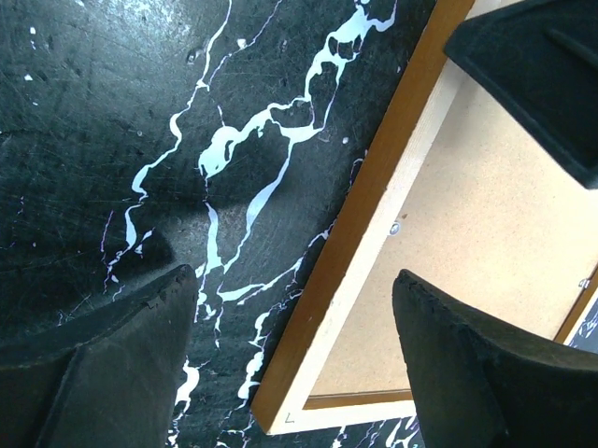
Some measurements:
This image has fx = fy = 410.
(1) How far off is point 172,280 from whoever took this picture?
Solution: 125 mm
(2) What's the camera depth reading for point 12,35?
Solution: 107 mm
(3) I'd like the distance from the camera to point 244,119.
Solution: 150 mm
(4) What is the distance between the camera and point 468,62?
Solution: 147 mm
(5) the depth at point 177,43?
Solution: 128 mm
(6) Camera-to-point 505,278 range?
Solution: 298 mm
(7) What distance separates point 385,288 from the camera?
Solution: 223 mm
